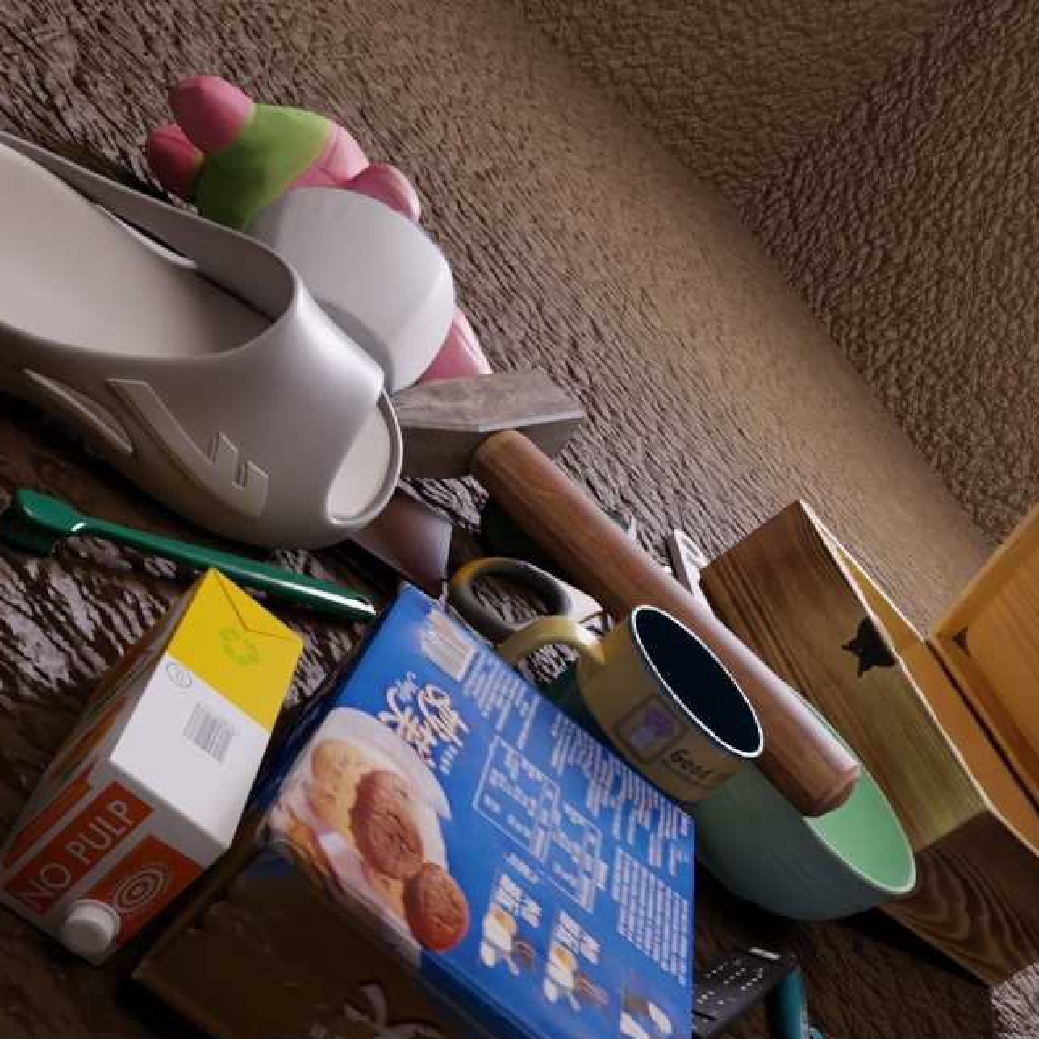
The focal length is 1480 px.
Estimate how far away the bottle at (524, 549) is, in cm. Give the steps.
Opposite edges: (478, 523), (637, 535)
Real span ≈ 9.7 cm
Span in pixels = √((637 - 478)² + (535 - 523)²) = 159 px
Depth = focal length · real span / span in pixels = 1480 · 9.7 / 159 = 90.3 cm
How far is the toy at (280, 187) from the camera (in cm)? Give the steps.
Opposite edges: (169, 89), (491, 370)
Real span ≈ 23.6 cm
Span in pixels = √((491 - 169)² + (370 - 89)²) = 427 px
Depth = focal length · real span / span in pixels = 1480 · 23.6 / 427 = 81.8 cm
